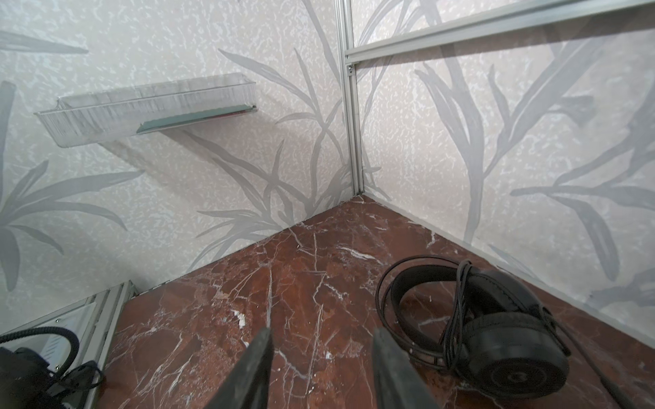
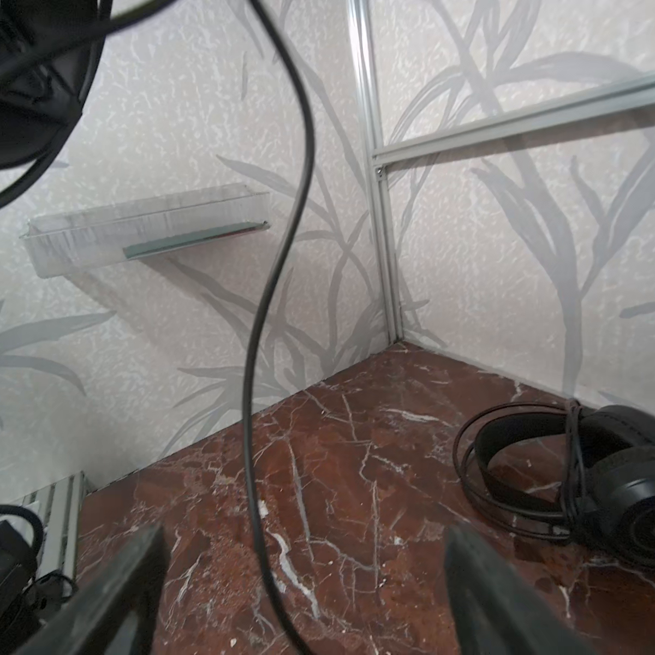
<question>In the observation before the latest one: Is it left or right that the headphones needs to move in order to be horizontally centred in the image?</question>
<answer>left</answer>
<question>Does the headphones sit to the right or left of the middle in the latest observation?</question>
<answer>right</answer>
